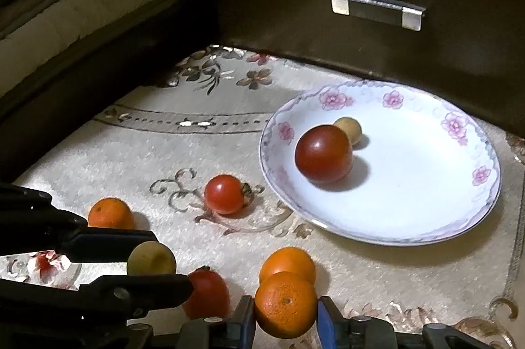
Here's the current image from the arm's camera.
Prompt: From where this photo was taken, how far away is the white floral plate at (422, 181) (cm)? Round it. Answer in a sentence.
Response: From where the picture was taken, the white floral plate at (422, 181) is about 24 cm away.

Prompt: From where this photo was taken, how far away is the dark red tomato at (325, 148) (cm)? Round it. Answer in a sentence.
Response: From where the picture was taken, the dark red tomato at (325, 148) is about 22 cm away.

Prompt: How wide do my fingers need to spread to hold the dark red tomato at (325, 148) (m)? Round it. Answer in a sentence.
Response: The dark red tomato at (325, 148) is approximately 0.04 m in width.

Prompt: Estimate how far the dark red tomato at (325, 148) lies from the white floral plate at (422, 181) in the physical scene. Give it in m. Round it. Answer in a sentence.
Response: The direct distance between the white floral plate at (422, 181) and the dark red tomato at (325, 148) works out to 0.08 m.

